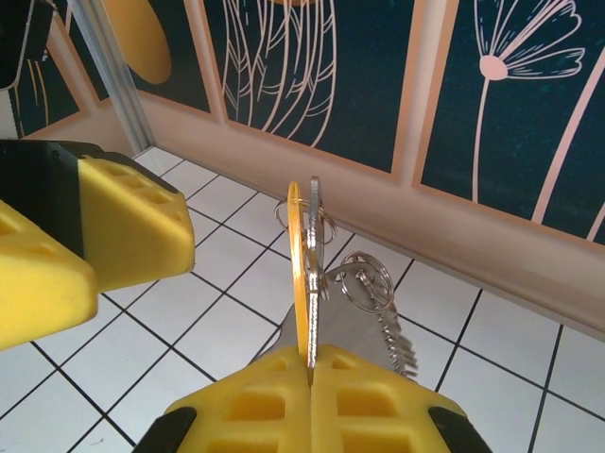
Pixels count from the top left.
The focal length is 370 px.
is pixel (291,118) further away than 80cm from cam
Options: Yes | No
No
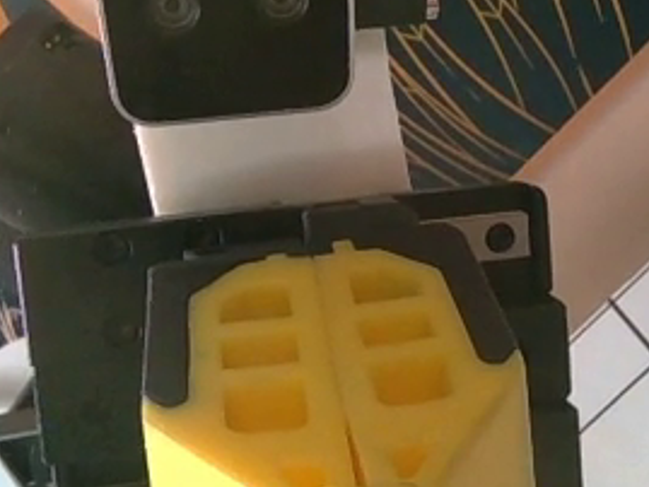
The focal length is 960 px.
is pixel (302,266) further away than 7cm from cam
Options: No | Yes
Yes
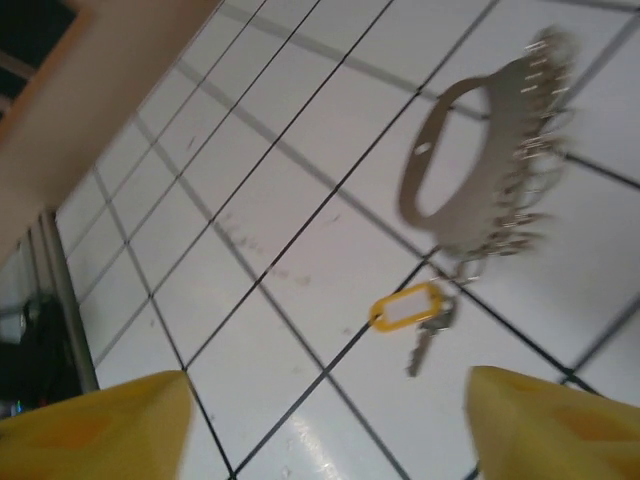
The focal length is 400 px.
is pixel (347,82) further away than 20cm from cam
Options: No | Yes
Yes
